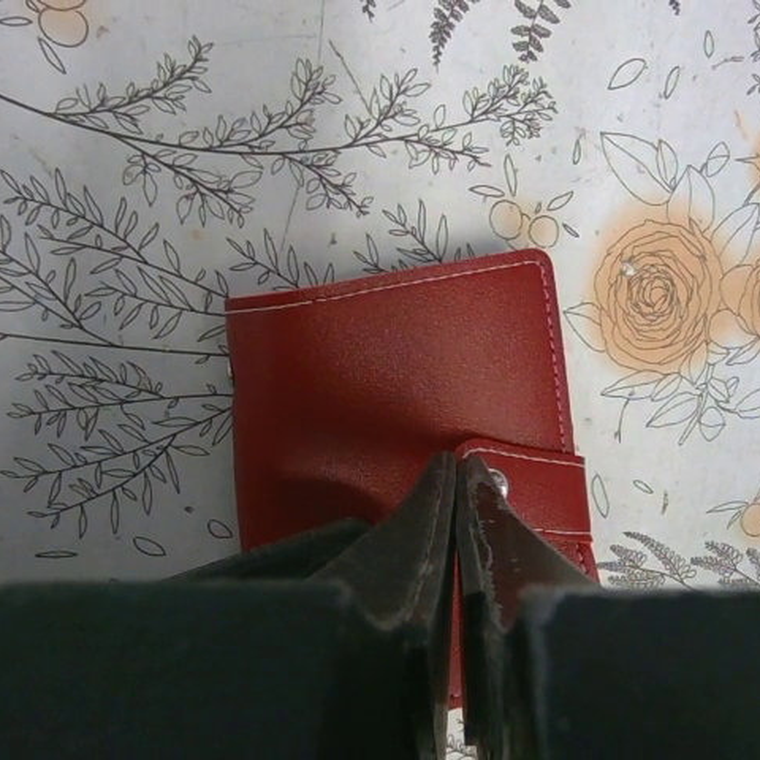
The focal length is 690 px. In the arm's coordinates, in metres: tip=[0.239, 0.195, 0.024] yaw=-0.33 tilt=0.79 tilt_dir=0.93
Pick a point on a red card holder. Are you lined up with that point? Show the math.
Red card holder: at (399, 368)
Spot straight below the gripper: (429, 448)
Offset right in the image ≈ -0.011 m
Offset up in the image ≈ 0.023 m
Image right, in the arm's axes = (cos(yaw), sin(yaw)) = (cos(-0.33), sin(-0.33)) = (0.946, -0.324)
Image up, in the arm's axes = (-sin(yaw), cos(yaw)) = (0.324, 0.946)
Move = offset right * image right + offset up * image up = -0.011 * (0.946, -0.324) + 0.023 * (0.324, 0.946) = (-0.003, 0.025) m
Goal = tip + move = (0.239, 0.195) + (-0.003, 0.025) = (0.236, 0.220) m
Length of the move = sqrt((-0.003)^2 + 0.025^2) = 0.025 m
Lined up (within 0.02 m)? 0.025 >= 0.02, so no
